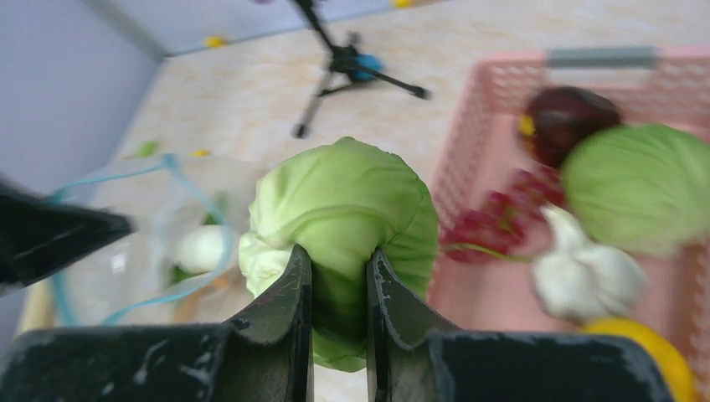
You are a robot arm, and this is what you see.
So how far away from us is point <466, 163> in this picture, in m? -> 0.370m
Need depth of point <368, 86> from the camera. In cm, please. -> 52.7cm
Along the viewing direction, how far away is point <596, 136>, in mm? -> 305mm
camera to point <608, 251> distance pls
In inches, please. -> 10.7in
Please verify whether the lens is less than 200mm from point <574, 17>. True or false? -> false
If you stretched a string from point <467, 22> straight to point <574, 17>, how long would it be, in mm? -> 131mm
